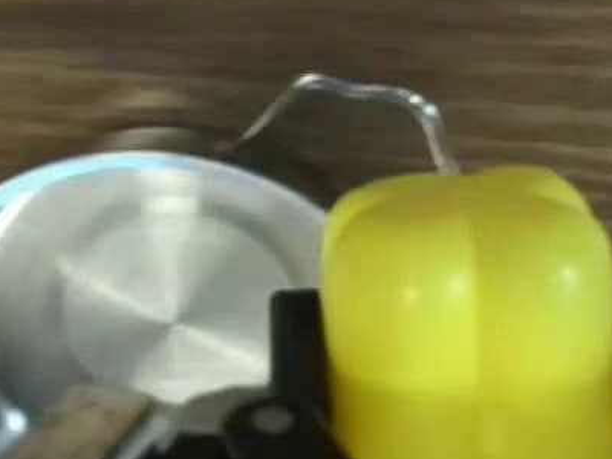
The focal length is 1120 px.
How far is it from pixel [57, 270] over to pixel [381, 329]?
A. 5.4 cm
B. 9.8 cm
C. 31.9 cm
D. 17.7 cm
B.
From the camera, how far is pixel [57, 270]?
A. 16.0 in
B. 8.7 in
B.
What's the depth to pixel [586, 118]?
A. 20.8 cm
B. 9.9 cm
A.
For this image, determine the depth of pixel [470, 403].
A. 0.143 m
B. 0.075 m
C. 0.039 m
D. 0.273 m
A.
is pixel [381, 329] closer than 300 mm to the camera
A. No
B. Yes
B.
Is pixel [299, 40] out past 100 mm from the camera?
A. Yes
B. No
A.
